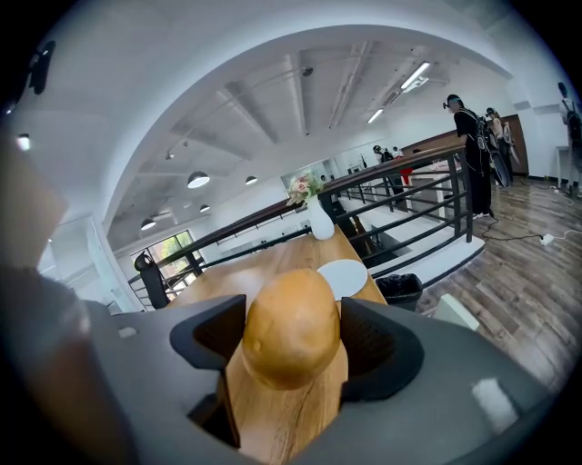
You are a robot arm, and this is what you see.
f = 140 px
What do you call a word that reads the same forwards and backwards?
A palindrome

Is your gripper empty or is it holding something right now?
Your gripper is closed around a rounded golden-brown item.

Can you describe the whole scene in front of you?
Your gripper is holding a rounded golden-brown item above a wooden table in a bright room with white walls and a large arch. Dark railings run past the table, and several people are standing in the background on the other side of the room. Lamps hang from the white ceiling, and part of the floor is covered in wood-look planks.

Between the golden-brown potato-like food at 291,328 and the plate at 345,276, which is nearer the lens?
The golden-brown potato-like food.

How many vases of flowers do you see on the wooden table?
Just one

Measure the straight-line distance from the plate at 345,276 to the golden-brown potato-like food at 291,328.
0.31 meters.

